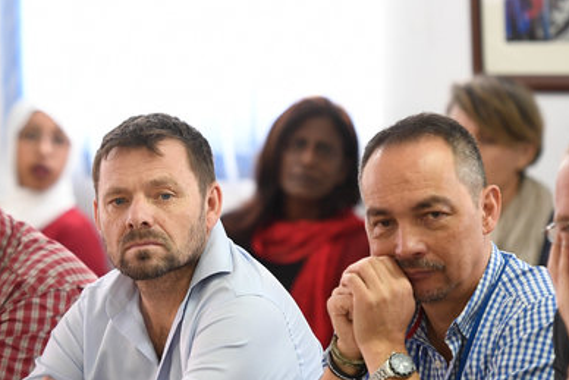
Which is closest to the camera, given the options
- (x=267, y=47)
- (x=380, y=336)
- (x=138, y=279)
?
(x=380, y=336)

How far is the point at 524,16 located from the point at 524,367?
511 cm

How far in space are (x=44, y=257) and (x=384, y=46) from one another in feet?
12.8

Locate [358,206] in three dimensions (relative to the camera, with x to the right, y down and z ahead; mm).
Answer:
(248, 54, 9612)

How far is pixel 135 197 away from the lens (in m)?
5.68

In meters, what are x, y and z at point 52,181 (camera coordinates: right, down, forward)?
(-0.89, -0.03, 10.97)

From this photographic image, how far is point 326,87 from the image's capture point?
1062cm

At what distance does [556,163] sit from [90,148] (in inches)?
103

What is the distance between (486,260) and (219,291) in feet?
2.63

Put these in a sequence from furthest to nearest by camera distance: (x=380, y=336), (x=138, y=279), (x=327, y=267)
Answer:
(x=327, y=267)
(x=138, y=279)
(x=380, y=336)

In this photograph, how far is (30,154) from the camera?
36.5 feet

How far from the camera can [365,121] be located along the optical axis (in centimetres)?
1040

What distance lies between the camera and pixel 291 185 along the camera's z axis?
926 cm

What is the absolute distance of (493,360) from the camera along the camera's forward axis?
470 centimetres

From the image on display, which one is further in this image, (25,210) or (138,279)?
(25,210)

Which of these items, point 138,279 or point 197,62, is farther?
point 197,62

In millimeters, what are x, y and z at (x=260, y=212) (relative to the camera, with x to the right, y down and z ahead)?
(-80, 72, 9411)

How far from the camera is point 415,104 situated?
10165 mm

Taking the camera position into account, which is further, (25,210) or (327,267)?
(25,210)

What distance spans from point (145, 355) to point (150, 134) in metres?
0.44

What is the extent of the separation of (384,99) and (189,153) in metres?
4.57

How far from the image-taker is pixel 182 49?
1120 cm

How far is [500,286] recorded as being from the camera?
4838 millimetres
